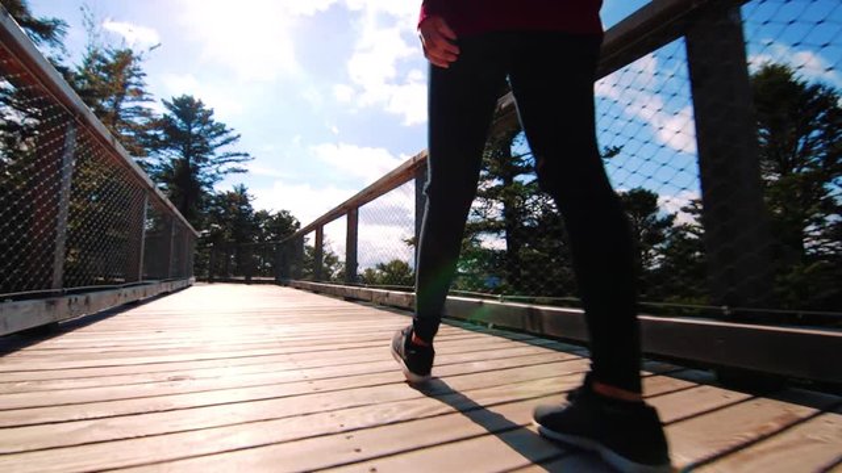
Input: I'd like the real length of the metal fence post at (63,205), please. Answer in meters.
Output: 0.9 m.
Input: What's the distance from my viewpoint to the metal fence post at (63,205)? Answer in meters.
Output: 2.9 m.
